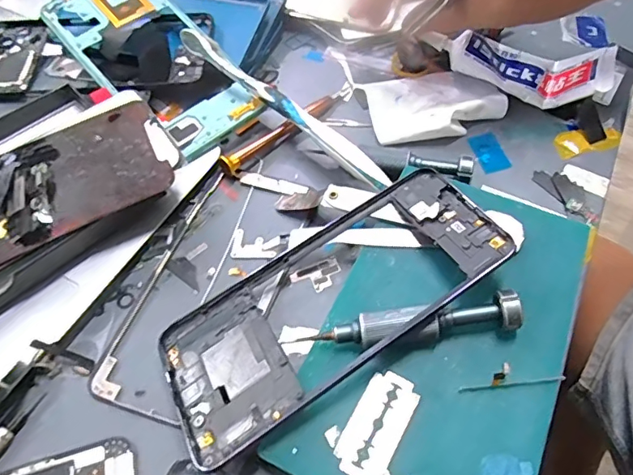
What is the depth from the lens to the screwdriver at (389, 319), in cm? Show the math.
Edge pixels: (280, 342), (523, 311)
True size across the line of sight ≈ 11.1 cm
Apparent size = √((523 - 280)² + (342 - 311)²) = 245 px
Focal length ≈ 500 px
Distance from the camera = focal length × true size / apparent size = 500 × 11.1 / 245 = 22.7 cm
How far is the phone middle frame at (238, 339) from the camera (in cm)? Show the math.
Edge pixels: (178, 410), (475, 204)
True size across the line of sight ≈ 17.2 cm
Apparent size = √((475 - 178)² + (410 - 204)²) = 361 px
Distance from the camera = focal length × true size / apparent size = 500 × 17.2 / 361 = 23.8 cm
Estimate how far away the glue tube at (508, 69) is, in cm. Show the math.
Edge pixels: (421, 39), (614, 63)
True size across the line of sight ≈ 13.4 cm
Apparent size = √((614 - 421)² + (63 - 39)²) = 194 px
Distance from the camera = focal length × true size / apparent size = 500 × 13.4 / 194 = 34.5 cm
